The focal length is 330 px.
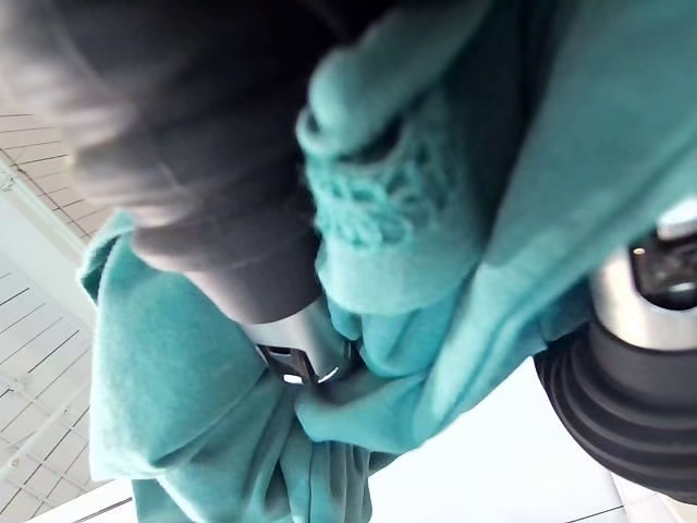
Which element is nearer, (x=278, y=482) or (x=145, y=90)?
(x=145, y=90)

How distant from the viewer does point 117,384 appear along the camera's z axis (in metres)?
0.08

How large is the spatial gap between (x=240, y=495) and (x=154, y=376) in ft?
0.14

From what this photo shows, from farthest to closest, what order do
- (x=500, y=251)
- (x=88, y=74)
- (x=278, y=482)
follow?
(x=278, y=482), (x=500, y=251), (x=88, y=74)

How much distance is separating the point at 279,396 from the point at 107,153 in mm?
70

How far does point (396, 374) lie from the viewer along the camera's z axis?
0.08 meters

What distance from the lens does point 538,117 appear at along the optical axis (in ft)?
0.21

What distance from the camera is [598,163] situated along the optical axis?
0.06 metres

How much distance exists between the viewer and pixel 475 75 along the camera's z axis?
0.199 ft

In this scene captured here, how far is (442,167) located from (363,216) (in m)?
0.02

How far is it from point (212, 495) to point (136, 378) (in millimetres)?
38

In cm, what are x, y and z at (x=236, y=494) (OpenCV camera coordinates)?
(-2.9, 6.1, 9.0)

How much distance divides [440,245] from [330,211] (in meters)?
0.03

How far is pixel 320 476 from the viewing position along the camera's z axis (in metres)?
0.10

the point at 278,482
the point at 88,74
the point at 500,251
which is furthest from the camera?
the point at 278,482

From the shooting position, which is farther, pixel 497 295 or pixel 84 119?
pixel 497 295

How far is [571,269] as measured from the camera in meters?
0.07

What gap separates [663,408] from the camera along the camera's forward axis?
0.10 metres

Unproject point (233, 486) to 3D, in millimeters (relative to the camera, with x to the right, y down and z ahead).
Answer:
(-29, 58, 88)

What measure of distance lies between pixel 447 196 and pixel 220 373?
0.218ft

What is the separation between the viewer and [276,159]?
0.06 meters

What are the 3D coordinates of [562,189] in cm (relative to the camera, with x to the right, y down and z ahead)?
(4.4, -1.7, 6.4)

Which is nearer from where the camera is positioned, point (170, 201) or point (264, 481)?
point (170, 201)
